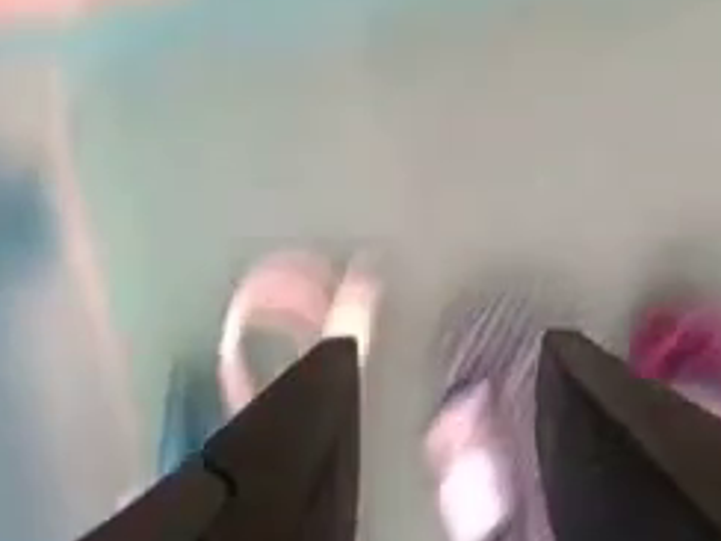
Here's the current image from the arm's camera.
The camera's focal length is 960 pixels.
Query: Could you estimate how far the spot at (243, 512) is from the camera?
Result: about 66 millimetres
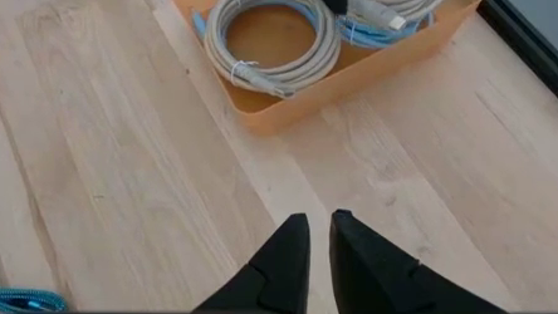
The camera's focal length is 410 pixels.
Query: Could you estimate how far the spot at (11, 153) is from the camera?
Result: about 410 millimetres
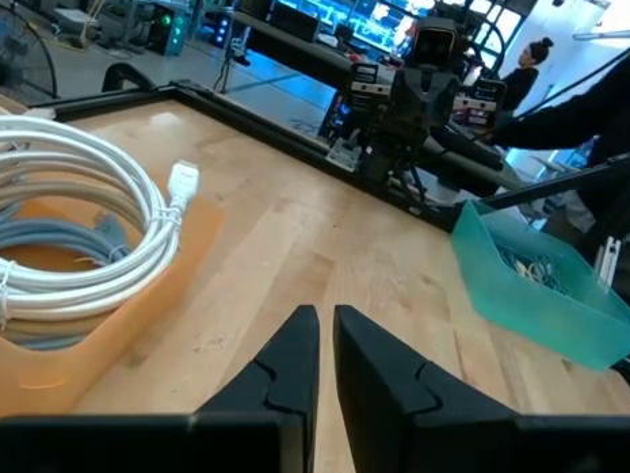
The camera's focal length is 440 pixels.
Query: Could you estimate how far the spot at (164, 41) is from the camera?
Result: about 4728 millimetres
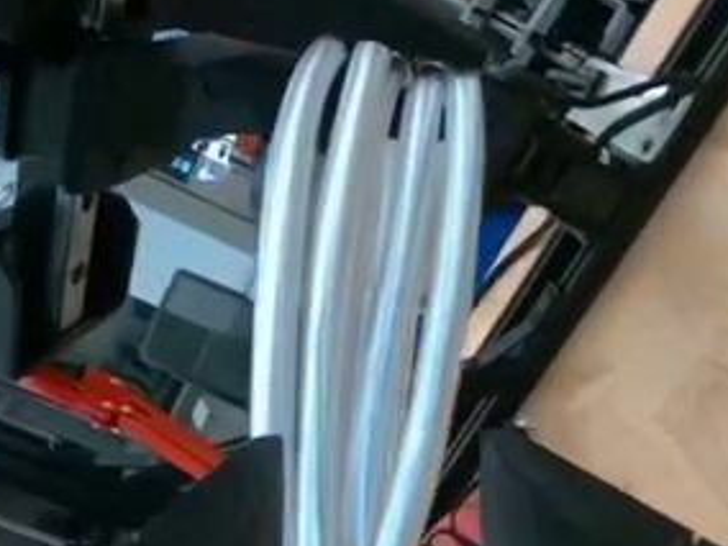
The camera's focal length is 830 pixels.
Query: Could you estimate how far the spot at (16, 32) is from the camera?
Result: about 152 millimetres
